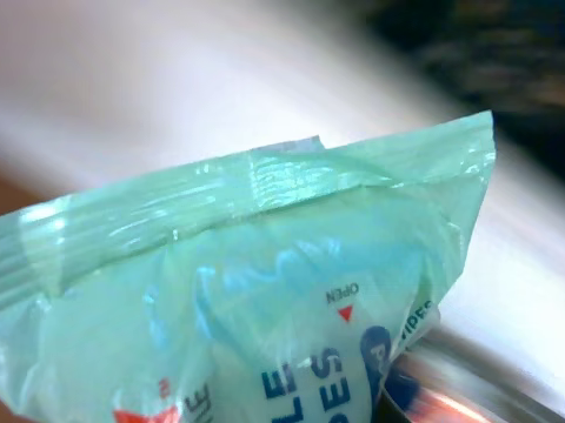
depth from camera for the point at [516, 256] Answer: I'd say 14.9 in.
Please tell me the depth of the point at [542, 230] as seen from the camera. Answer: 15.2 in or so.
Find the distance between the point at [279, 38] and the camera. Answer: Looks like 17.0 in.
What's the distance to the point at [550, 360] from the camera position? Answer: About 16.5 in.
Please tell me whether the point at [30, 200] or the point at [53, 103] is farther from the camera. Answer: That's the point at [30, 200].
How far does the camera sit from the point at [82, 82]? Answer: 16.2 in, roughly.
